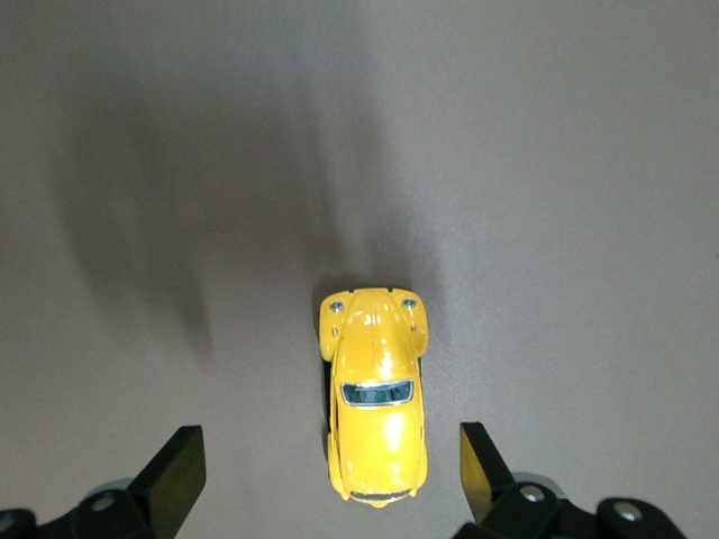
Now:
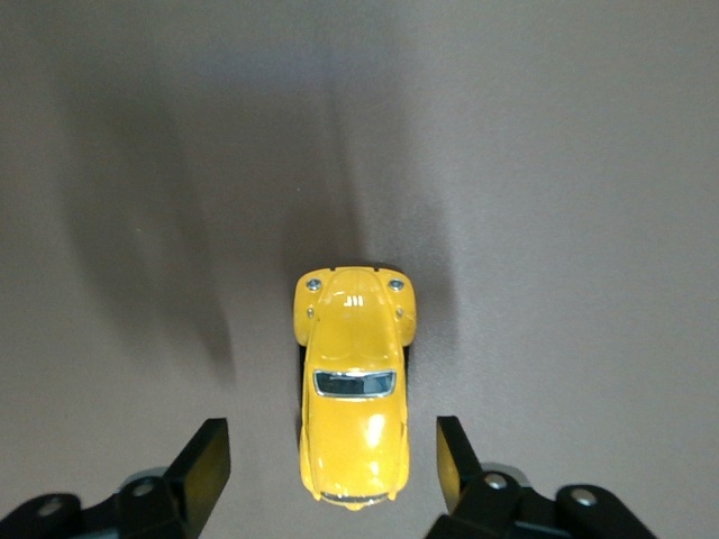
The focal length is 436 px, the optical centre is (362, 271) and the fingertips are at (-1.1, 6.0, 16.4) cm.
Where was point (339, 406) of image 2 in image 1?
[364, 414]
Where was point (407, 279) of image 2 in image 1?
[418, 297]
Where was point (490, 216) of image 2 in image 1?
[487, 236]
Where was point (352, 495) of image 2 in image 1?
[376, 493]
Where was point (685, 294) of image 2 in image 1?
[667, 298]
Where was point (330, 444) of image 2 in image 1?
[357, 448]
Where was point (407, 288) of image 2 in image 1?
[418, 305]
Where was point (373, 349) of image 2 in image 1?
[392, 362]
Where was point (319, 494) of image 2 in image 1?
[348, 494]
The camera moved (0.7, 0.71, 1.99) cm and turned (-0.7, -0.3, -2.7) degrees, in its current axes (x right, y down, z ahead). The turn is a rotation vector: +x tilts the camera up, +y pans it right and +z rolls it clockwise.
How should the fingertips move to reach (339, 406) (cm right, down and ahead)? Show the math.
Same point in image 1: (364, 414)
Lens distortion: small
Without the rotation = (364, 414) rotated by (0.7, 0.3, 2.7) degrees = (360, 408)
Shift in x = 360 - 339 = 21 px
Pixels from centre = 360 - 362 = -2 px
Depth = (focal length * move right - pixels from centre * move ahead) / shift = (436 * 0.7 - (-2) * 1.99) / 21 = (305.2 - (-3.98)) / 21 = 309.18 / 21 = 14.7 cm
Right of the camera = (x - centre x) * depth / focal length = (339 - 362) * 14.7 / 436 = -0.8 cm
Down from the camera = (y - centre y) * depth / focal length = (406 - 271) * 14.7 / 436 = 4.6 cm
Offset = (right, down, depth) - fingertips = (-0.8, 4.6, 14.7) - (-1.1, 6.0, 16.4) = (0.3, -1.4, -1.7) cm
If I closed now, would that point be between the fingertips? maybe
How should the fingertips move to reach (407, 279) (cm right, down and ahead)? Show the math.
Same point in image 1: (418, 297)
Lens distortion: small, but there's too little parallax to triangulate reliably
Depth: about 16.0 cm
Right of the camera = (x - centre x) * depth / focal length = (407 - 362) * 16.0 / 436 = 1.7 cm
Down from the camera = (y - centre y) * depth / focal length = (279 - 271) * 16.0 / 436 = 0.3 cm
Offset = (right, down, depth) - fingertips = (1.7, 0.3, 16.0) - (-1.1, 6.0, 16.4) = (2.8, -5.7, -0.4) cm
If I closed now, would that point be between the fingertips? no
